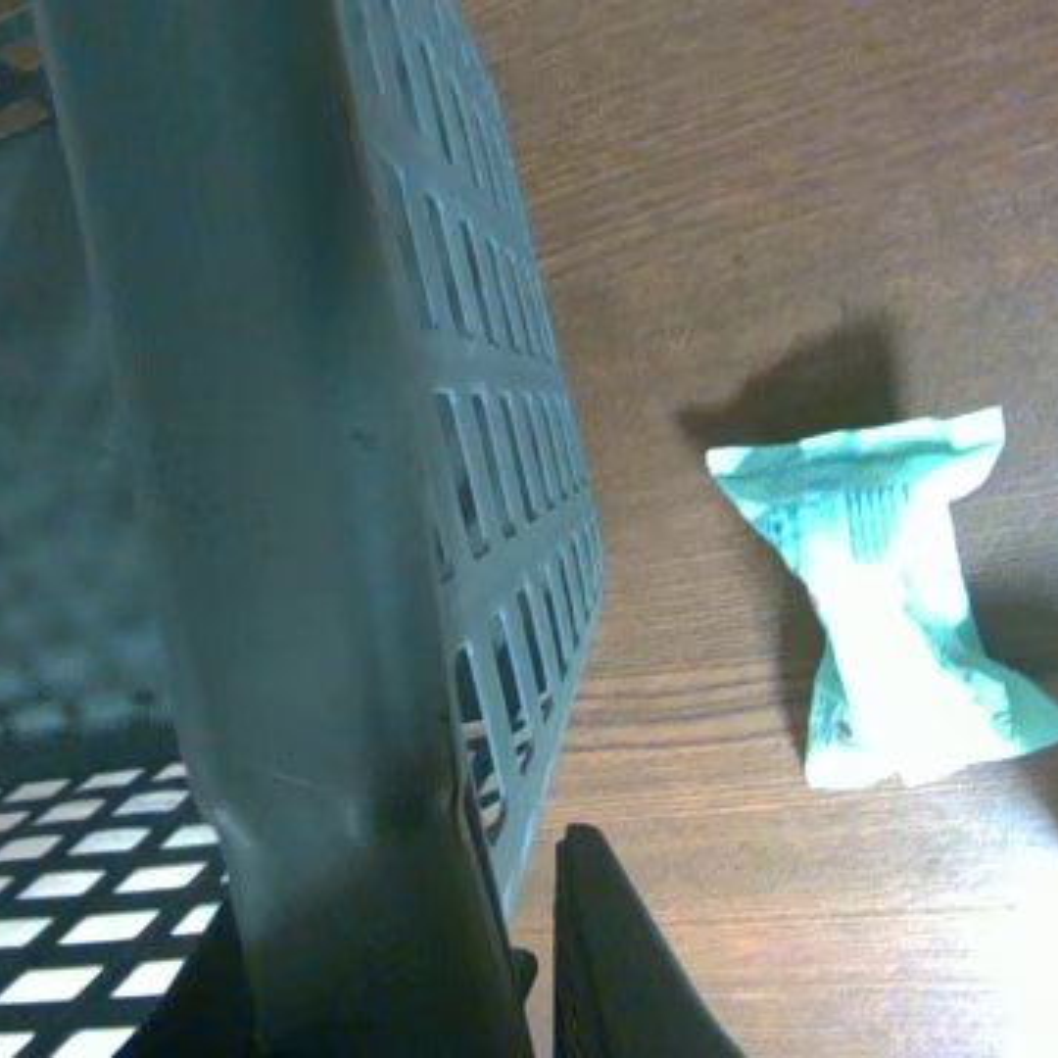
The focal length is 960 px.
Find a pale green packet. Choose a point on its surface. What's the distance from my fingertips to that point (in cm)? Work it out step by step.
Where the fingertips would meet: pixel (451, 875), depth ≈ 9.5 cm
Pale green packet: pixel (850, 495), depth ≈ 27.6 cm
Ahead = object depth - fingertip depth = 27.6 - 9.5 = 18.1 cm
Right of the fingertips ≈ 11.5 cm
Down from the fingertips ≈ -4.4 cm
Distance = √(ahead² + right² + down²) = √(18.1² + 11.5² + (-4.4)²) = 21.9 cm
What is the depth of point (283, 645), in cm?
6.3
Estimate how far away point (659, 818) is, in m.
0.36
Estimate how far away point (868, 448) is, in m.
0.28
